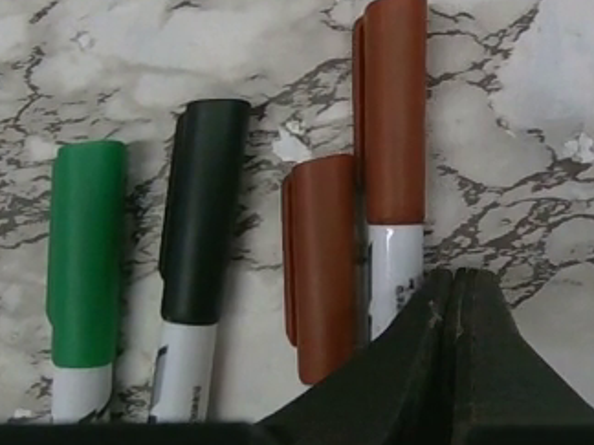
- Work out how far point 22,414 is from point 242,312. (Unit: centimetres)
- 4.8 cm
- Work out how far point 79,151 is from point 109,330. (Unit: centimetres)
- 3.4 cm
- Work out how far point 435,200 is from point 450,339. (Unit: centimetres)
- 4.8 cm
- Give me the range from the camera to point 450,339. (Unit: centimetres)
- 10.8 cm
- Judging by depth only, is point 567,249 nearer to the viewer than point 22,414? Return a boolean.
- true
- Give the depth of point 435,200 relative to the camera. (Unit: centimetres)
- 15.1 cm
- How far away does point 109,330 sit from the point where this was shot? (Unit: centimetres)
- 16.2 cm
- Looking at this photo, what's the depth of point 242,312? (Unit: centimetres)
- 16.2 cm
